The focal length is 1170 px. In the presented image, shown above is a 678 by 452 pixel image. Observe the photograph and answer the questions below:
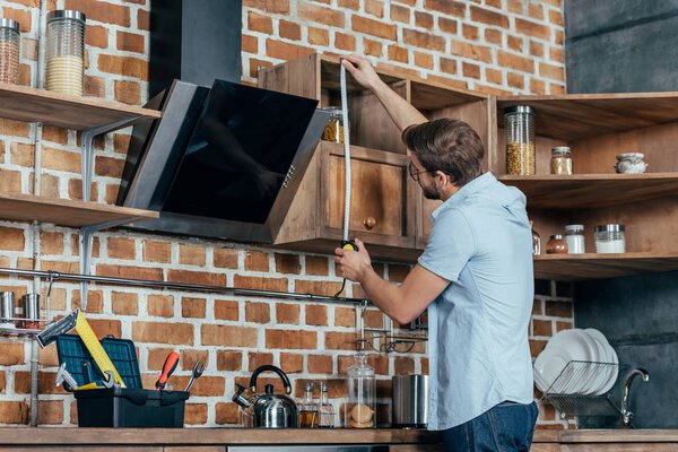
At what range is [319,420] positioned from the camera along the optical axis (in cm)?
377

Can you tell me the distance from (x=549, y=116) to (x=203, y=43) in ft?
4.85

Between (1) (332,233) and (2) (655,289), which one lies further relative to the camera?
(2) (655,289)

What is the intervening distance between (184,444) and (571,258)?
186 cm

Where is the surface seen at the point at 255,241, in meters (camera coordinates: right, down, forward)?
(-0.27, 0.05, 3.75)

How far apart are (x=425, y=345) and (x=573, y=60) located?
149 cm

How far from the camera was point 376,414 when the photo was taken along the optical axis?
409cm

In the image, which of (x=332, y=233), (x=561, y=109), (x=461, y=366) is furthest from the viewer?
(x=561, y=109)

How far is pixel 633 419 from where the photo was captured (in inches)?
181

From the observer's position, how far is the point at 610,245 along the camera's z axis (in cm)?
431

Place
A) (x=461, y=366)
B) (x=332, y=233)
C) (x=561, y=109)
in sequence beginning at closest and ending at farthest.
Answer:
1. (x=461, y=366)
2. (x=332, y=233)
3. (x=561, y=109)

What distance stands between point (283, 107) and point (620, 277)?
188 cm

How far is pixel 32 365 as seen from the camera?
10.8 ft

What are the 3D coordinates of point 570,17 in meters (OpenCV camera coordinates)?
(0.99, -0.89, 5.00)

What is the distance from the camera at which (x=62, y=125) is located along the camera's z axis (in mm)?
3416

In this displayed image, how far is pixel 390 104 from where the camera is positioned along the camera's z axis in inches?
145

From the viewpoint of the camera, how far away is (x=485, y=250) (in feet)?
9.93

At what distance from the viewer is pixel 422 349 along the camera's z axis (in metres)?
4.28

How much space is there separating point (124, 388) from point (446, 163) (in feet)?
3.45

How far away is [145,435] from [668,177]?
220 centimetres

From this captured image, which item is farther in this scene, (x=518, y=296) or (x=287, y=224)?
(x=287, y=224)

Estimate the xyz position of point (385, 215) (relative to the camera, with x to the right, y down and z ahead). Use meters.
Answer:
(0.15, -0.03, 3.79)

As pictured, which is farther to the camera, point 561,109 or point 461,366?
point 561,109
